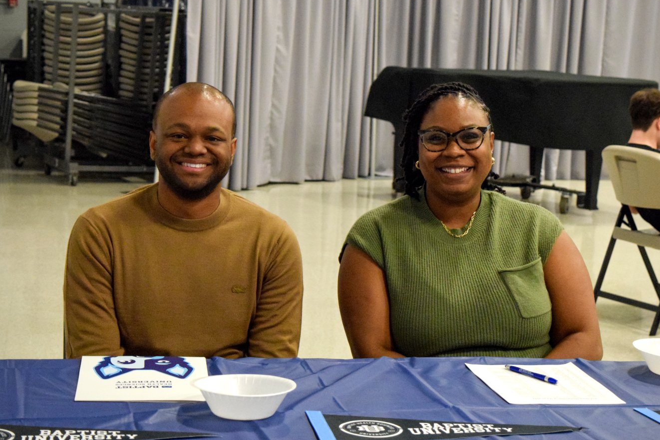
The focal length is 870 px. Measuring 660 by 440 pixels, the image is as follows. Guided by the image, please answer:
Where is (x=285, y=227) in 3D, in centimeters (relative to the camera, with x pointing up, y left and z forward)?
(-2, 10, 194)

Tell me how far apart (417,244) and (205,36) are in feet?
16.4

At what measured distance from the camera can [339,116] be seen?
7.98 m

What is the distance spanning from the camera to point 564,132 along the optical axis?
20.2 ft

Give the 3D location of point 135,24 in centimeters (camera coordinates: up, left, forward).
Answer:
(159, 158, 715)

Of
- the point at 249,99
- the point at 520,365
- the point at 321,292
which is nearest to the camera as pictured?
the point at 520,365

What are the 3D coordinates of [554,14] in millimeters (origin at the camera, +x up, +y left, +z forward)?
(2016, -2210, 8557)

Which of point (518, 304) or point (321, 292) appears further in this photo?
point (321, 292)

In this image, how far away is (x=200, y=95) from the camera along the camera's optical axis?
187 cm

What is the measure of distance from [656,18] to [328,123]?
3.69 meters

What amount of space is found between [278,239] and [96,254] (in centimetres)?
39

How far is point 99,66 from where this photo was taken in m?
7.29

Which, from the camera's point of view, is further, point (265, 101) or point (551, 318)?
point (265, 101)

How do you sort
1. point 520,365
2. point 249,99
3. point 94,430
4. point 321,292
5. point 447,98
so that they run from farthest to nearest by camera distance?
point 249,99 > point 321,292 > point 447,98 > point 520,365 > point 94,430

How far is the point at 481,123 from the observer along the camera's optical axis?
1922mm

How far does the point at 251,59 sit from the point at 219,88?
47 centimetres

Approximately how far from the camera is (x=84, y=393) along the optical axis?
1302 mm

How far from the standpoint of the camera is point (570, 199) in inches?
290

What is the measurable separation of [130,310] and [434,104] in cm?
80

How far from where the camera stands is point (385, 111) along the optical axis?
6713mm

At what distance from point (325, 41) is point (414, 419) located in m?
6.78

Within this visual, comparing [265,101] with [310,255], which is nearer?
[310,255]

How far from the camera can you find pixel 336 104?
7.94 metres
